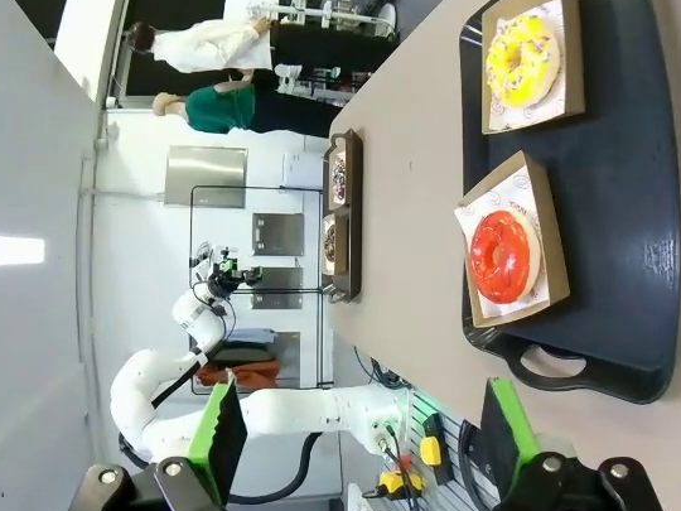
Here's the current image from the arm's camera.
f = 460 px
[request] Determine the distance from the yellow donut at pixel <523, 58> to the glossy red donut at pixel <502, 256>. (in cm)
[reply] 19
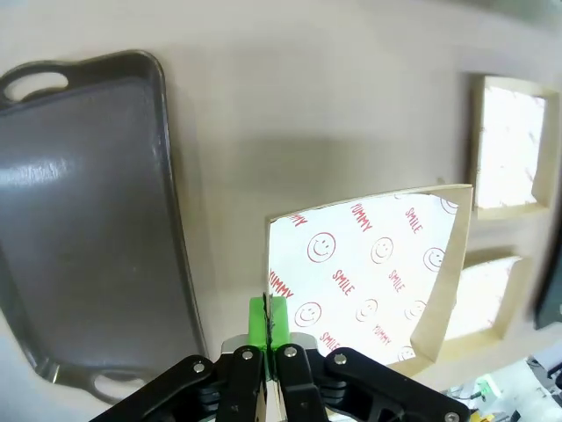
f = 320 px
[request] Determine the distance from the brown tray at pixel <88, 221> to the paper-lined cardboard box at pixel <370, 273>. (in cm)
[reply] 27
